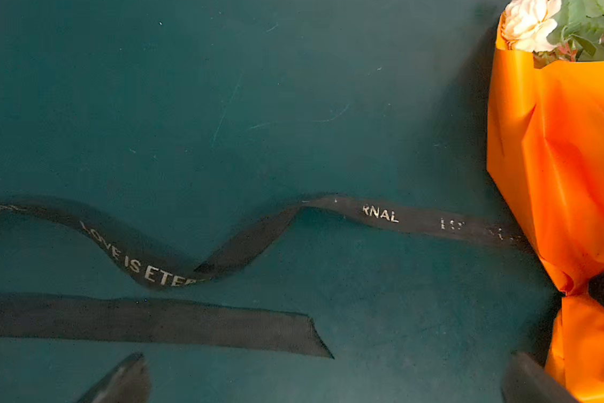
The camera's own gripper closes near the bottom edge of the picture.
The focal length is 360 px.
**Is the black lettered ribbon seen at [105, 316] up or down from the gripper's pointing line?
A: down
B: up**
A

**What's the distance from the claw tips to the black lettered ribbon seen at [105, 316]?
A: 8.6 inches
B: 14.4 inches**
A

